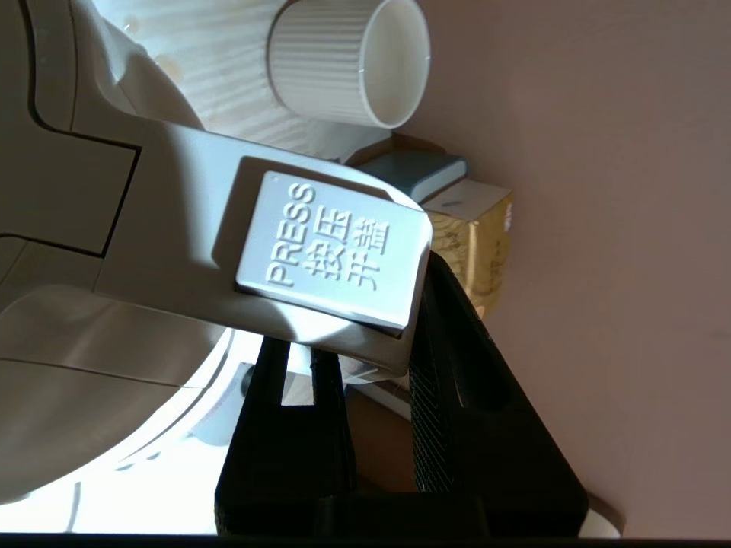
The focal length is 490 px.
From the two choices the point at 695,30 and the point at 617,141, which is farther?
the point at 617,141

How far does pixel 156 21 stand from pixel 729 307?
54.0cm

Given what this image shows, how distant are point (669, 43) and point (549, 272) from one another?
0.262 metres

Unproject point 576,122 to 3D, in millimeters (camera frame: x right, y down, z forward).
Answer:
(188, -136, 453)

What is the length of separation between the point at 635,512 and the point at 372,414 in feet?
1.529

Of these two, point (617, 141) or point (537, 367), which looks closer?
point (617, 141)

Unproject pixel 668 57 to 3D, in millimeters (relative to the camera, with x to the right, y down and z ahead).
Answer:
(228, -163, 382)

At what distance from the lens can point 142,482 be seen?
1.300ft

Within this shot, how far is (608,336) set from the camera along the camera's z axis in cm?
58.2

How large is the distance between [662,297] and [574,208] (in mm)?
127

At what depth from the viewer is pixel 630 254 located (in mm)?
501

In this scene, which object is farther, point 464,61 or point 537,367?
point 537,367

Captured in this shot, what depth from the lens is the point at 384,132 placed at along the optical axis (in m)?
0.557

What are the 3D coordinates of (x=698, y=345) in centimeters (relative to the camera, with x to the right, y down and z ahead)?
(34.0, 7.3, 52.0)

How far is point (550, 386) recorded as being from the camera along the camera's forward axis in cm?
69.4

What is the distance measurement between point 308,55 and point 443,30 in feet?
0.560

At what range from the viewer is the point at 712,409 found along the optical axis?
1.835 feet

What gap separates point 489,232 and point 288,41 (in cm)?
24.3

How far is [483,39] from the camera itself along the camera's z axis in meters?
0.452

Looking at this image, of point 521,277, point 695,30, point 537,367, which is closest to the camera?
point 695,30

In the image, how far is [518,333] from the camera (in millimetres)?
669

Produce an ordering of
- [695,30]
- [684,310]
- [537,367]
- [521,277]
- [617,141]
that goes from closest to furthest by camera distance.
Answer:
[695,30] → [617,141] → [684,310] → [521,277] → [537,367]

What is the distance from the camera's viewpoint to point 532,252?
0.572 m
